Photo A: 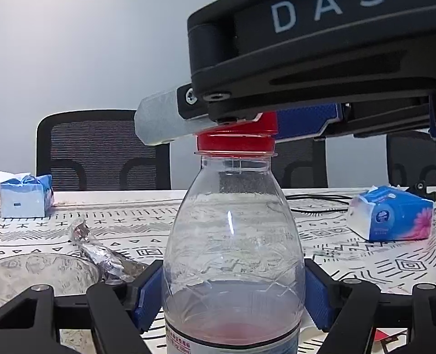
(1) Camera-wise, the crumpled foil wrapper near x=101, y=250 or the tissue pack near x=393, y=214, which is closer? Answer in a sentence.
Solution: The nearer to the camera, of the crumpled foil wrapper near x=101, y=250 and the tissue pack near x=393, y=214, is the crumpled foil wrapper.
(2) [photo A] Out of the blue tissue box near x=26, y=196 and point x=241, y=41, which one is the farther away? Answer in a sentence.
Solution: For the blue tissue box near x=26, y=196 versus point x=241, y=41, the deeper object is the blue tissue box near x=26, y=196.
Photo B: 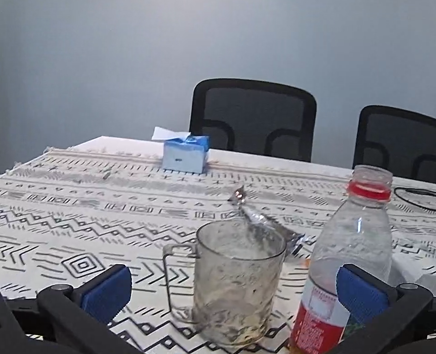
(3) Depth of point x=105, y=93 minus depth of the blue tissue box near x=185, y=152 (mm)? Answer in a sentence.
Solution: Relative to the blue tissue box near x=185, y=152, point x=105, y=93 is further back by 1068 mm.
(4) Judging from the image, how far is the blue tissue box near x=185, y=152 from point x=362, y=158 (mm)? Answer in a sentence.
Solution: The blue tissue box near x=185, y=152 and point x=362, y=158 sit about 788 mm from each other.
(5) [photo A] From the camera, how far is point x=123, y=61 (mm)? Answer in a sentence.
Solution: The camera is separated from point x=123, y=61 by 1664 mm.
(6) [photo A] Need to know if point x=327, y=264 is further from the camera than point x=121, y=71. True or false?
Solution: false
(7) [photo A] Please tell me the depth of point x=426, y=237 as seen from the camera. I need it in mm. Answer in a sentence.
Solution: From the lens, point x=426, y=237 is about 520 mm away.
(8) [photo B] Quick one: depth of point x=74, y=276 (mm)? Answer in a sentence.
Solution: Seen from the camera, point x=74, y=276 lies at a depth of 348 mm.
